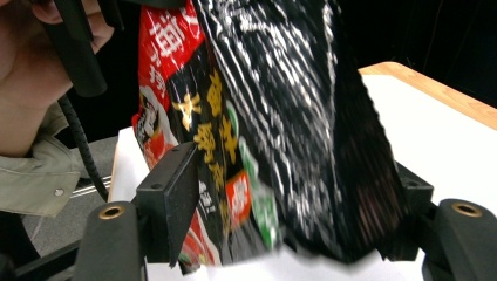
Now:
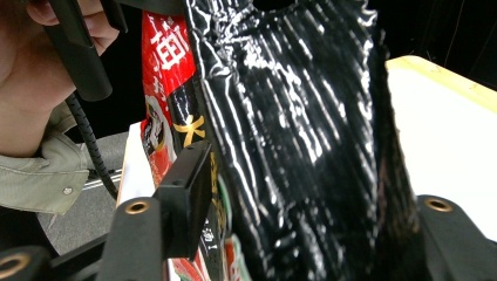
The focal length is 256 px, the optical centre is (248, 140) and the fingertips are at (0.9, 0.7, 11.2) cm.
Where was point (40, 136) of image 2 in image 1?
[33, 136]
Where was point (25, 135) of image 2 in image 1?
[21, 133]
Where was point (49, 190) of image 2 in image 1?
[41, 191]
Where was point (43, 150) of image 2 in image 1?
[35, 152]
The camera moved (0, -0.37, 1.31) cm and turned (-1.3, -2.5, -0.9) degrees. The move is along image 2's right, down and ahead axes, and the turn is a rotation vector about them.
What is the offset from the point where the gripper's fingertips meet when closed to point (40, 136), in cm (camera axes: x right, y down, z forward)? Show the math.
Match in image 1: (33, 136)
Lens distortion: small
With the camera's turn undone = (33, 136) rotated by (1.3, 2.5, 0.9) degrees = (51, 127)
Parallax in x = 51 − 40 = 11 px
Pixels from centre = 51 − 248 = -197 px
Depth = (focal length × move right − pixels from centre × move ahead) / parallax = (256 × 0 − (-197) × 1.31) / 11 = (0 − (-258.07)) / 11 = 258.07 / 11 = 23.5 cm
Right of the camera ≈ -19.3 cm
Down from the camera ≈ -0.4 cm
From the fingertips = (right, down, depth) − fingertips = (-19.3, -0.4, 23.5) − (0.9, 0.7, 11.2) = (-20.2, -1.1, 12.3) cm
Between the fingers? no
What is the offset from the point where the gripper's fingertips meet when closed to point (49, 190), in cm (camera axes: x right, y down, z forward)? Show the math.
Match in image 1: (41, 191)
Lens distortion: small
With the camera's turn undone = (41, 191) rotated by (1.3, 2.5, 0.9) degrees = (59, 180)
Parallax in x = 59 − 49 = 10 px
Pixels from centre = 59 − 248 = -189 px
Depth = (focal length × move right − pixels from centre × move ahead) / parallax = (256 × 0 − (-189) × 1.31) / 10 = (0 − (-247.59)) / 10 = 247.59 / 10 = 24.8 cm
Right of the camera = (x − centre x) × depth / focal length = (49 − 248) × 24.8 / 256 = -19.3 cm
Down from the camera = (y − centre y) × depth / focal length = (190 − 140) × 24.8 / 256 = 4.8 cm
From the fingertips = (right, down, depth) − fingertips = (-19.3, 4.8, 24.8) − (0.9, 0.7, 11.2) = (-20.2, 4.1, 13.6) cm
Between the fingers? no
